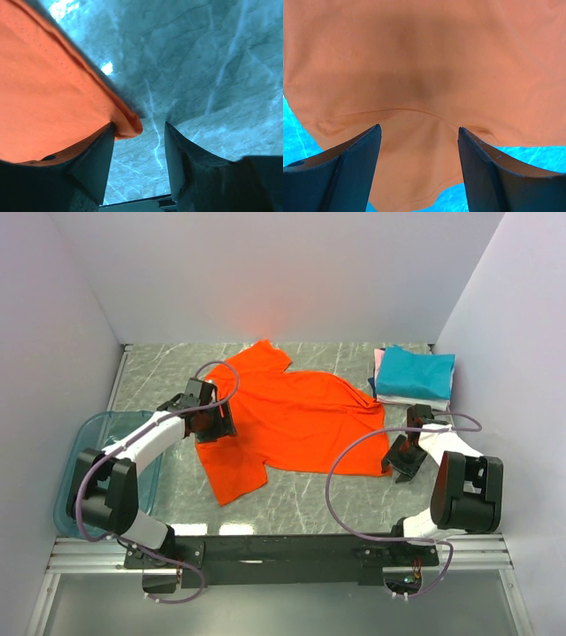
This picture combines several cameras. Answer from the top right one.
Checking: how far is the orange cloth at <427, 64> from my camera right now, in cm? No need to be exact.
It's 20 cm away.

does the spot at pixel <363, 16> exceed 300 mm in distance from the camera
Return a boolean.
False

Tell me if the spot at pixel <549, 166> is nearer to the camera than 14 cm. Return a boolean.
False

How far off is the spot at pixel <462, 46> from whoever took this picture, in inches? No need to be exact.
The spot at pixel <462, 46> sits about 8 in away.

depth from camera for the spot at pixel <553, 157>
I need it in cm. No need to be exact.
35 cm, roughly.

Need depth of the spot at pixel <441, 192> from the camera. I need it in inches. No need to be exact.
Estimated at 11 in.

